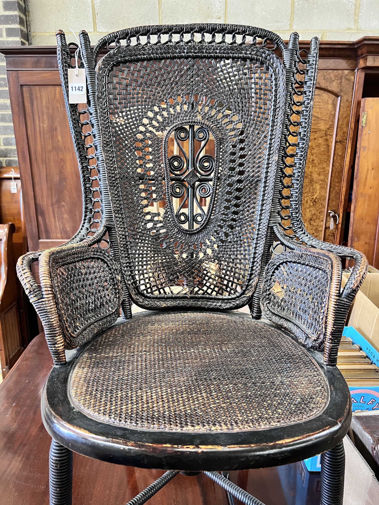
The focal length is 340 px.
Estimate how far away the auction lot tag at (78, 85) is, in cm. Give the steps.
Edge pixels: (75, 68), (76, 103)
Actual size ≈ 8.9 cm
Size in pixels = √((76 − 75)² + (103 − 68)²) = 35 px
Distance from the camera = focal length × actual size ÷ size in pixels = 340 × 8.9 ÷ 35 = 86.5 cm
